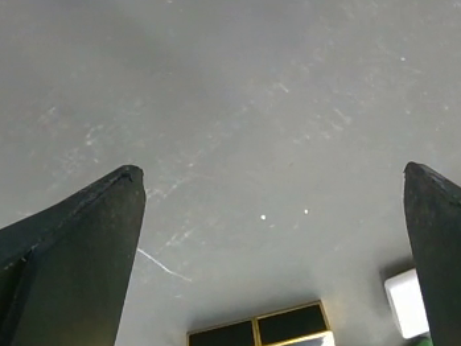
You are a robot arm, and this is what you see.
[request] Is 30 centimeters more than the distance from the fingertips to the gold case at pixel (289, 341)?
(A) No (B) Yes
[reply] B
